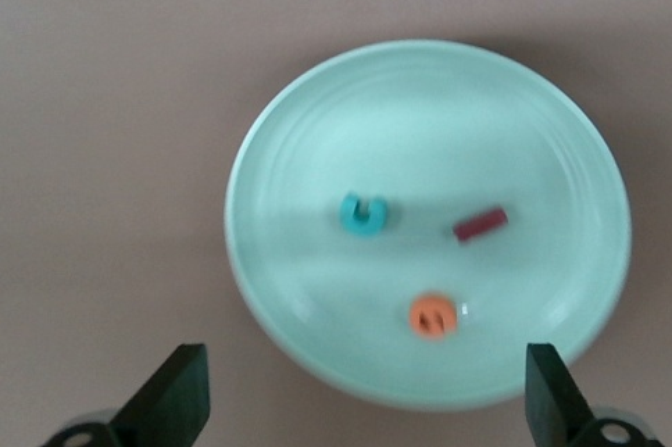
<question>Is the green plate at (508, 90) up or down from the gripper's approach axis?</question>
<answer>Move up.</answer>
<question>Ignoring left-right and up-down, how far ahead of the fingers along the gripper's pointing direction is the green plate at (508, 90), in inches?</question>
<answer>3.6 in more.</answer>
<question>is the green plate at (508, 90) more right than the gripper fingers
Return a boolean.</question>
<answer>True</answer>
